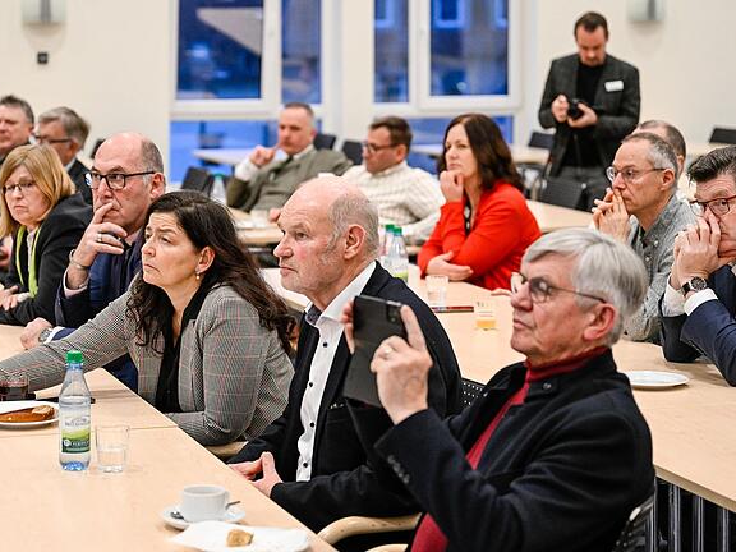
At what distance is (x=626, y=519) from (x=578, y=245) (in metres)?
0.46

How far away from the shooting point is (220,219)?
12.7 feet

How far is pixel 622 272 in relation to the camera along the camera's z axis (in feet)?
7.97

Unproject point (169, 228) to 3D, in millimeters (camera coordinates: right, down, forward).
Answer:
(-522, -126, 3821)

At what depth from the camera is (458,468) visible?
2.27 metres

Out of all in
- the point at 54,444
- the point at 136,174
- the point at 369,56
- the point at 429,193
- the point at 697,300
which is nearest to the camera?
the point at 54,444

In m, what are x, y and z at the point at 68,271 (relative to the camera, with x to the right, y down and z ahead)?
(-0.98, -0.01, 4.73)

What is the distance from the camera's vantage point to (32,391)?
153 inches

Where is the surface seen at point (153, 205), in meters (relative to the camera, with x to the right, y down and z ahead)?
(-0.58, -0.19, 3.92)

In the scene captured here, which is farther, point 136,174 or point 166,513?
point 136,174

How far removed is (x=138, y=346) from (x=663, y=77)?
946 cm

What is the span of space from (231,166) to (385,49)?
1770 millimetres

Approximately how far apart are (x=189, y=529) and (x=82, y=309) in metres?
2.23

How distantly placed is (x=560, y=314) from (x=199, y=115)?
9.97 meters

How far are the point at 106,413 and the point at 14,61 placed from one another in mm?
7988

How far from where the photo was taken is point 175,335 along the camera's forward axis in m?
3.96

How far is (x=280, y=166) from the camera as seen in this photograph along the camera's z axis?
8900 millimetres

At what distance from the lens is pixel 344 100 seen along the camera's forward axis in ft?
39.8

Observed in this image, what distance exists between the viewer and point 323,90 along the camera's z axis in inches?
489

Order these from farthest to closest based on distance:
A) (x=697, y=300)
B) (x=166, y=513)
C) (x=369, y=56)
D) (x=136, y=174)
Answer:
(x=369, y=56) > (x=136, y=174) > (x=697, y=300) > (x=166, y=513)

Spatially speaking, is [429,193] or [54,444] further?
[429,193]

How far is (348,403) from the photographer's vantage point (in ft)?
8.68

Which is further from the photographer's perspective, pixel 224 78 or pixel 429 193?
pixel 224 78
